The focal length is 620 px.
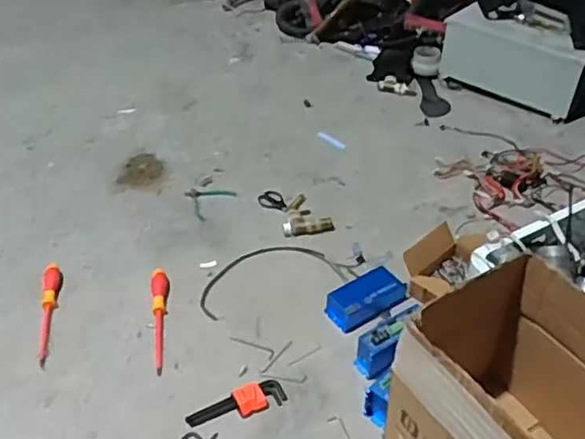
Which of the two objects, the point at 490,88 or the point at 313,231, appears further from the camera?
the point at 490,88

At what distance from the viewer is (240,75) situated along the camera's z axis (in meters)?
1.924

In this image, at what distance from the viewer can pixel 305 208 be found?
1442 millimetres

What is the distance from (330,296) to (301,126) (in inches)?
24.86

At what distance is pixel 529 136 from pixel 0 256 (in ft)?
4.408

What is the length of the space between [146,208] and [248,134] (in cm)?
37.0

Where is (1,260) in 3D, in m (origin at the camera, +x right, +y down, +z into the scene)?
(-0.633, 0.089, 1.368)

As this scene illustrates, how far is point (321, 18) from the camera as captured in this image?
2020 mm

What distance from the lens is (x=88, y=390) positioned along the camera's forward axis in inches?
43.65

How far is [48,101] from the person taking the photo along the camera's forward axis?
6.055ft

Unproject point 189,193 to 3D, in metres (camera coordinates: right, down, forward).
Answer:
(-0.250, -0.063, 1.520)

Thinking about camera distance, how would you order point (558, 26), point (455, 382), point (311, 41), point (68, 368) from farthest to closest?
1. point (311, 41)
2. point (558, 26)
3. point (68, 368)
4. point (455, 382)

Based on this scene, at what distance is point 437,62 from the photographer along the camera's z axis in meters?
1.801

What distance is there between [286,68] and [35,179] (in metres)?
0.812

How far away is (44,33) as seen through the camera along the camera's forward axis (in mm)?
2108

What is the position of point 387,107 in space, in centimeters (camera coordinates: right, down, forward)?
(26.8, -31.5, 174.8)

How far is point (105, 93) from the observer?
74.41 inches

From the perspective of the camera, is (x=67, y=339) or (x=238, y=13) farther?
(x=238, y=13)

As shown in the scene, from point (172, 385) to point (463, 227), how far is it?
2.326 feet

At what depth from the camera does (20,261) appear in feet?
4.477

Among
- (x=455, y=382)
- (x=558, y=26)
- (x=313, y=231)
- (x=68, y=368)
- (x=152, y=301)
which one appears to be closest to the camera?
(x=455, y=382)

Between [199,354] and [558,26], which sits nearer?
[199,354]

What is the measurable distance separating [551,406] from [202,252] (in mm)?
752
